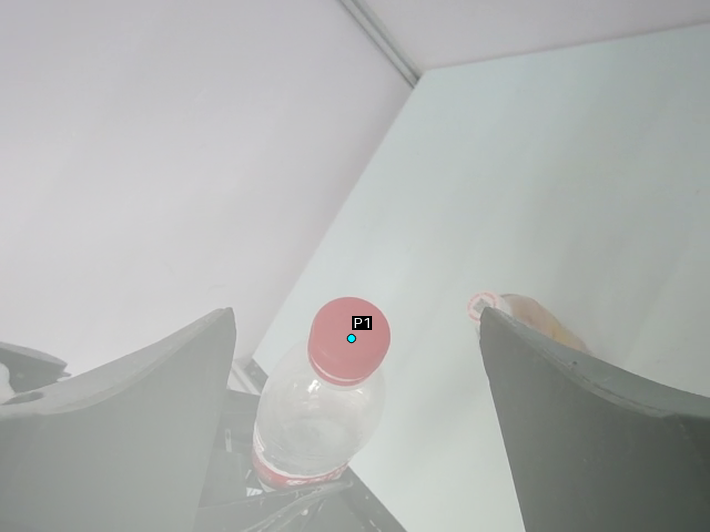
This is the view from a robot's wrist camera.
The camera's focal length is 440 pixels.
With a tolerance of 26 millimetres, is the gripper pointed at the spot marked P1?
Yes
